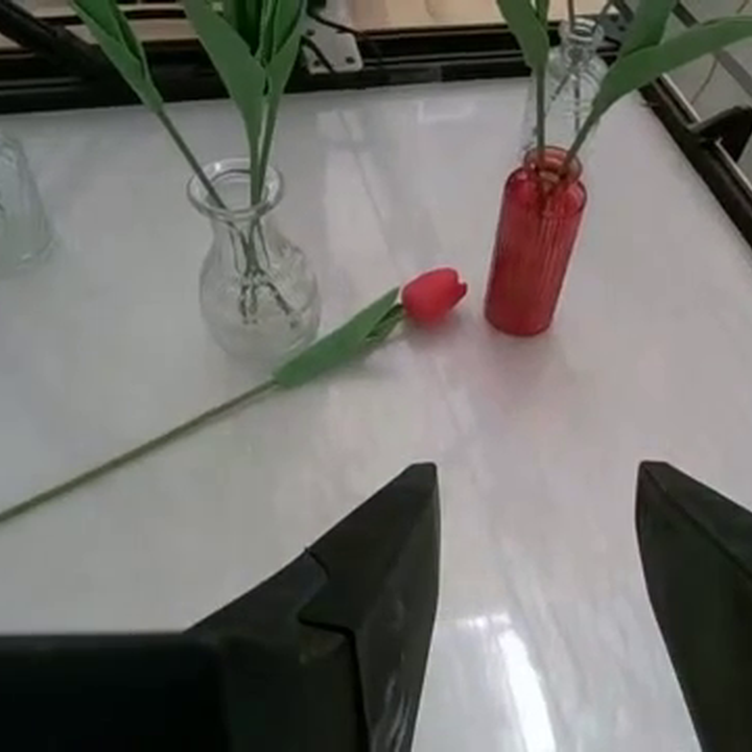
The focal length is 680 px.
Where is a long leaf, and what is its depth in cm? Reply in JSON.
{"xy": [366, 331], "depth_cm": 45.6}
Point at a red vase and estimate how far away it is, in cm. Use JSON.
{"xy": [542, 209], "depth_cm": 40.6}
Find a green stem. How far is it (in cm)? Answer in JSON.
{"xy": [264, 387], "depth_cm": 45.2}
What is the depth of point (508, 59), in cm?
69.5
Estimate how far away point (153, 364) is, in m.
0.46
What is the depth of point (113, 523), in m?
0.39
